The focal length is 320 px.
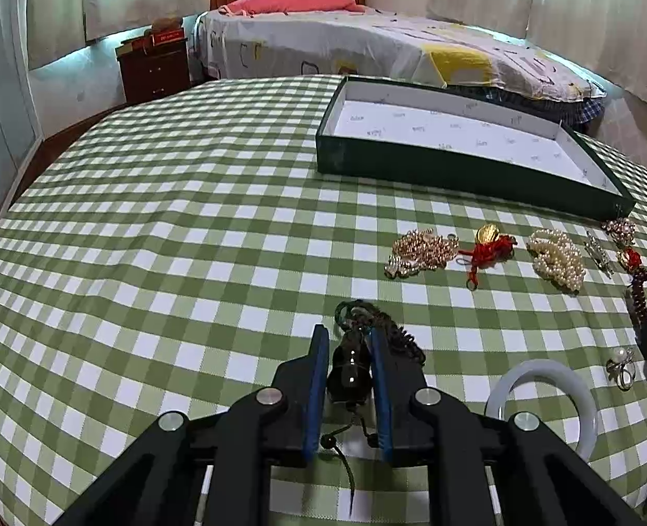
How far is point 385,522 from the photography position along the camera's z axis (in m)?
0.095

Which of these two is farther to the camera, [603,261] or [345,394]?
[603,261]

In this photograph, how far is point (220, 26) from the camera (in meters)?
1.326

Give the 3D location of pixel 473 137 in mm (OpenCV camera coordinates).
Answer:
(176, -150, 330)

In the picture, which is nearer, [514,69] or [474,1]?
[514,69]

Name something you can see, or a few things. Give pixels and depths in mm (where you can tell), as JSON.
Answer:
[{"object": "dark pendant necklace", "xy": [351, 369]}, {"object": "open green tray", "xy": [455, 166], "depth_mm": 232}]

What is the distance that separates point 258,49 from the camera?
3.337ft

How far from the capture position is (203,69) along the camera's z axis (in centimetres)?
177.8

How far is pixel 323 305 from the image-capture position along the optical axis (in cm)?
17.2

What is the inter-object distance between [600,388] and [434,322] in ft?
0.381

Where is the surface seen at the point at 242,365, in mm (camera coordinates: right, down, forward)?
(-40, 49, 146)

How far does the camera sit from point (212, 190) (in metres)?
0.246

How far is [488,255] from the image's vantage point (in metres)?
0.187

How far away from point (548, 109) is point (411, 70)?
70.7cm

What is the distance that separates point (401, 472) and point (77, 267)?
0.800 feet

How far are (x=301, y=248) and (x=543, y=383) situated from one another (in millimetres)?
165

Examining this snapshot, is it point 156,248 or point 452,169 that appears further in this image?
point 452,169

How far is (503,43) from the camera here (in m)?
1.117
